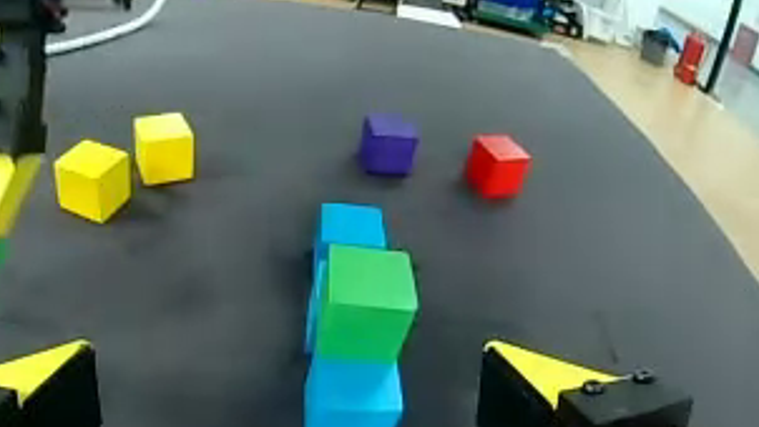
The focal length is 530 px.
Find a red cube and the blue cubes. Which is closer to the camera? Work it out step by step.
Red cube: at (496, 164), depth ≈ 33.0 cm
Blue cubes: at (353, 400), depth ≈ 16.6 cm
Comparison: 16.6 < 33.0
Closer: blue cubes
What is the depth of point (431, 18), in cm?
246.7
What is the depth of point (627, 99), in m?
2.923
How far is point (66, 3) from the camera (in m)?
0.184
